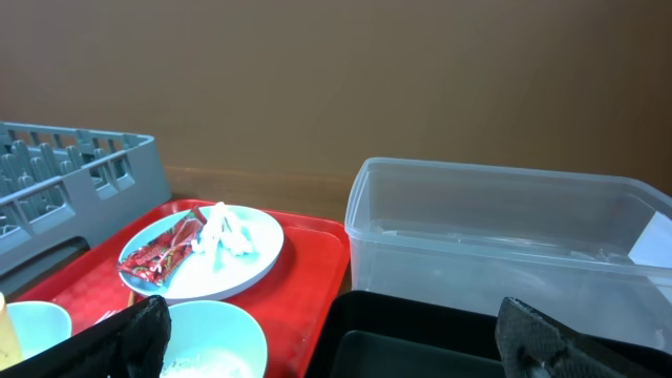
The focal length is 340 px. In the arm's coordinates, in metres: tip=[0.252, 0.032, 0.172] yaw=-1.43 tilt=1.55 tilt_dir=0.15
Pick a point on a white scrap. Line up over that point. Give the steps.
White scrap: at (226, 233)
Going straight down, the gripper lands: below the image
Error right in the image: about -0.136 m
Error up in the image: about 0.291 m
Image right, in the arm's axes = (cos(yaw), sin(yaw)) = (cos(-1.43), sin(-1.43)) = (0.140, -0.990)
Image up, in the arm's axes = (-sin(yaw), cos(yaw)) = (0.990, 0.140)
Move = error right * image right + error up * image up = -0.136 * (0.140, -0.990) + 0.291 * (0.990, 0.140) = (0.269, 0.175) m
Goal = tip + move = (0.252, 0.032) + (0.269, 0.175) = (0.521, 0.207) m
Length of the move = sqrt(0.269^2 + 0.175^2) = 0.321 m
Lined up before moving (within 0.02 m)? 0.321 >= 0.02, so no
